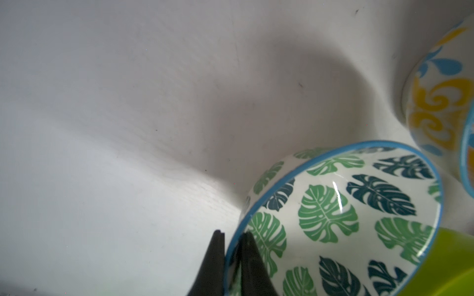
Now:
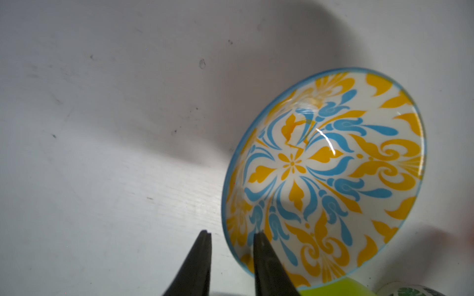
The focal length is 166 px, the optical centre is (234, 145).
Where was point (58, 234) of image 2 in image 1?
[205, 93]
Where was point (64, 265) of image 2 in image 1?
[193, 136]
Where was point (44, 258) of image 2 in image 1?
[178, 119]
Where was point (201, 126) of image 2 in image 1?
[389, 11]
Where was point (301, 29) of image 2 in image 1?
out of view
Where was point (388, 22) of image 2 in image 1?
out of view
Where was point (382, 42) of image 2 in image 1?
out of view
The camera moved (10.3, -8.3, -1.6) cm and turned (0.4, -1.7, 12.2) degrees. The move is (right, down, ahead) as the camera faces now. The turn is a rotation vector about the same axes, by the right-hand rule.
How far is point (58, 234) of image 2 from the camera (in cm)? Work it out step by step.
Match in image 1: (205, 93)
Lens distortion: small, but non-square pixels can throw off triangulation
Depth ~ 11.6 cm
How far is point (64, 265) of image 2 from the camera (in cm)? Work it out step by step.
Match in image 1: (193, 136)
Lens distortion: small, but non-square pixels can throw off triangulation
Depth ~ 12.3 cm
